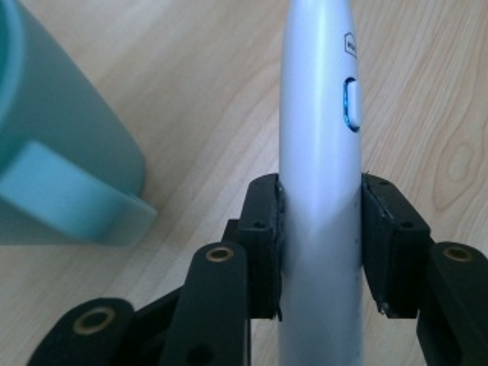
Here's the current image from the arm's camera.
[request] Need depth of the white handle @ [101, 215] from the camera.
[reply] Looks like 9.2 cm.
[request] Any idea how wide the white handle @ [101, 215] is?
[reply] 1.6 cm wide.
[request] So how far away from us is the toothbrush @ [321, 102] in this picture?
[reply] Its depth is about 9.1 cm.
